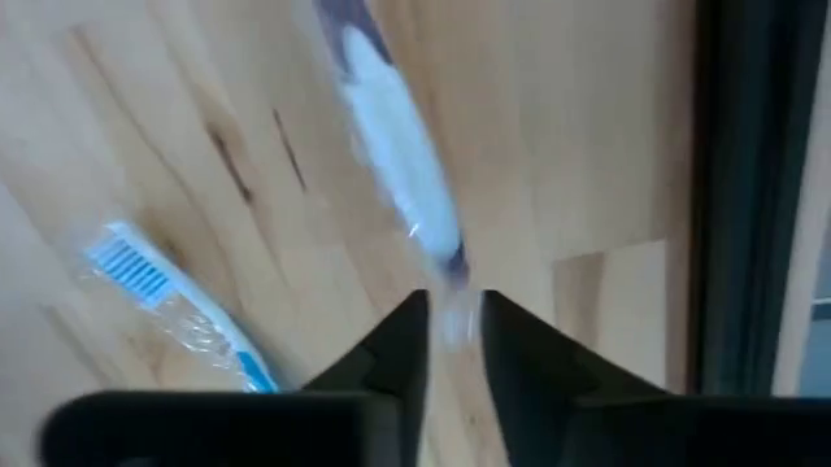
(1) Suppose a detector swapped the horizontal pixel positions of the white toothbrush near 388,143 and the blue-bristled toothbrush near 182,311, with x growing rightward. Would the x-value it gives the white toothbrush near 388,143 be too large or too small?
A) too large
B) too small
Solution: B
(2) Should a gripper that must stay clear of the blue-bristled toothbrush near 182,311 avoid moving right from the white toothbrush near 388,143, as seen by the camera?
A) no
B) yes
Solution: A
